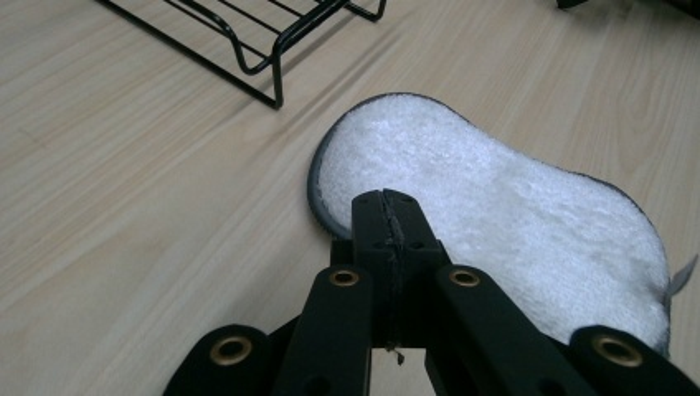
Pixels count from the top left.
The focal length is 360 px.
> Do you think point (111, 43) or point (590, 84) is closer to the camera?
A) point (111, 43) B) point (590, 84)
A)
> Out of point (334, 226) and point (106, 25), which one is the farther away?
A) point (106, 25) B) point (334, 226)
A)
> Checking: how far is point (629, 68) from my camera right now?
A) 26 centimetres B) 47 centimetres
A)
> Need depth of point (33, 53) from the camera.
A) 12 centimetres B) 19 centimetres
B)
> Range to point (639, 56)?
A) 27 centimetres B) 46 centimetres C) 16 centimetres D) 9 centimetres
A)
